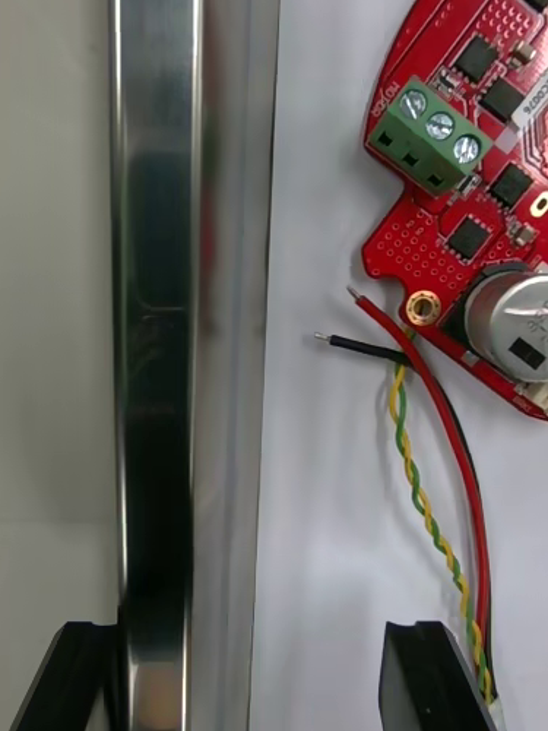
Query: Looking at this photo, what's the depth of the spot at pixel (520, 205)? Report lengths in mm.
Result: Approximately 94 millimetres.
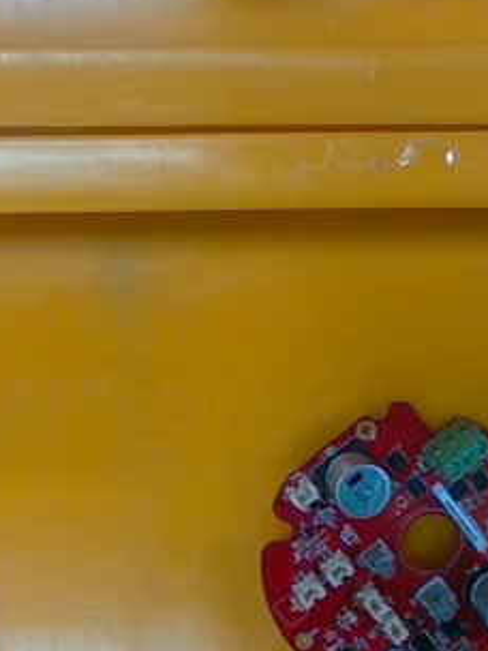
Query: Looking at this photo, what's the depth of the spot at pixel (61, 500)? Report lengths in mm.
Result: Approximately 260 millimetres.
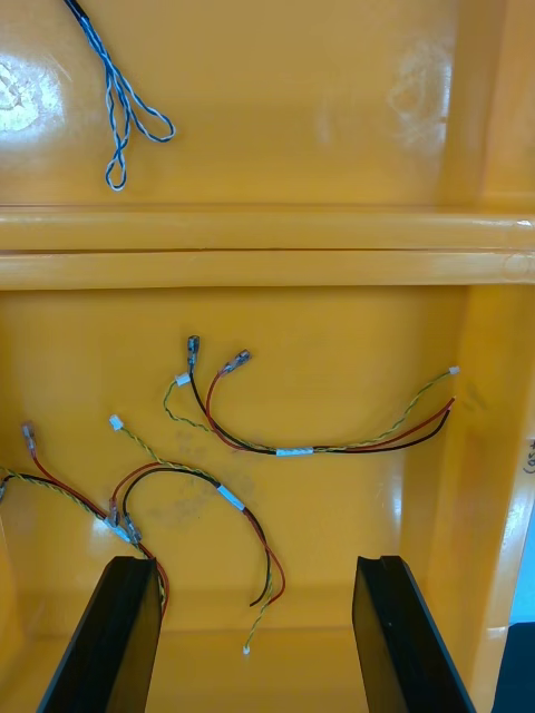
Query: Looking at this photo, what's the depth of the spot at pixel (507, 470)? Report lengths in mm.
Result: Approximately 229 millimetres.
